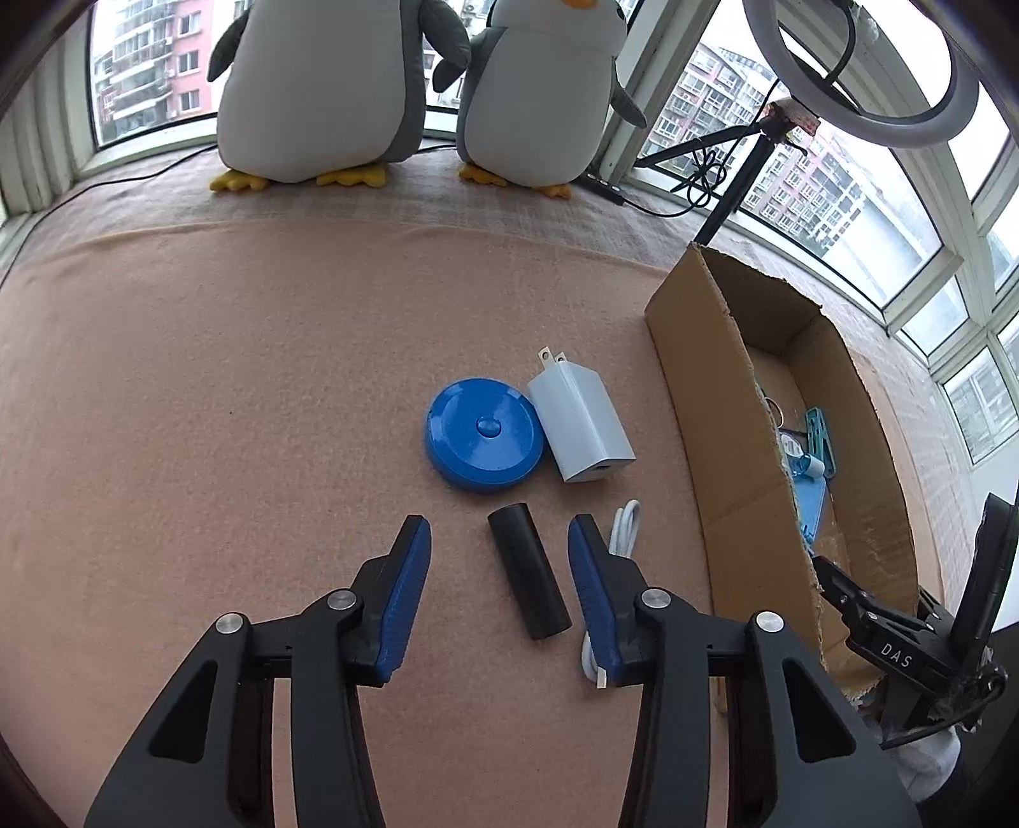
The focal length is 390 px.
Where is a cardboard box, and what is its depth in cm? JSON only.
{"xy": [730, 328], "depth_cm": 15.9}
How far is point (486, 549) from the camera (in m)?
0.145
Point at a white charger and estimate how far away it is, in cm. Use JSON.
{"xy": [571, 400], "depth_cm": 15.3}
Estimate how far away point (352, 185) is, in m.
0.244
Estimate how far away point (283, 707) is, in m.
0.095
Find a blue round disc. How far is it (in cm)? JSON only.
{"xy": [483, 429], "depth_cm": 15.5}
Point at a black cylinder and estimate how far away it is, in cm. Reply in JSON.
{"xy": [525, 562], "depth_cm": 13.4}
